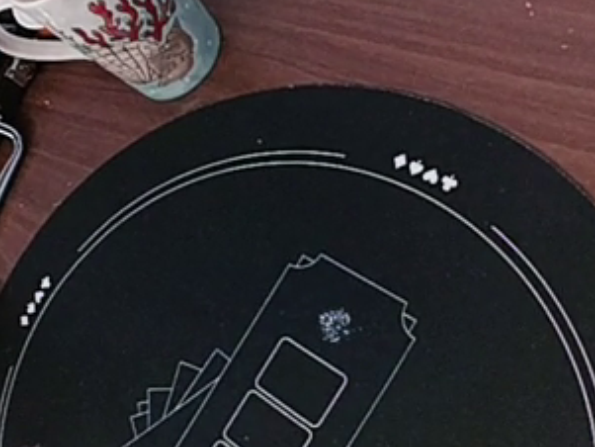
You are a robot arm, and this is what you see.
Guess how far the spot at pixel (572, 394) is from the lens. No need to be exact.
It's roughly 30 cm from the lens.
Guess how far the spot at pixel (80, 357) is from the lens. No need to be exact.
It's roughly 43 cm from the lens.
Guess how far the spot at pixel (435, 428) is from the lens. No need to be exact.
It's roughly 32 cm from the lens.
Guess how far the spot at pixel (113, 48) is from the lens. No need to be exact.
It's roughly 40 cm from the lens.
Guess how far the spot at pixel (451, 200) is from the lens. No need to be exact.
It's roughly 36 cm from the lens.
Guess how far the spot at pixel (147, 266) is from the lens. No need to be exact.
It's roughly 43 cm from the lens.
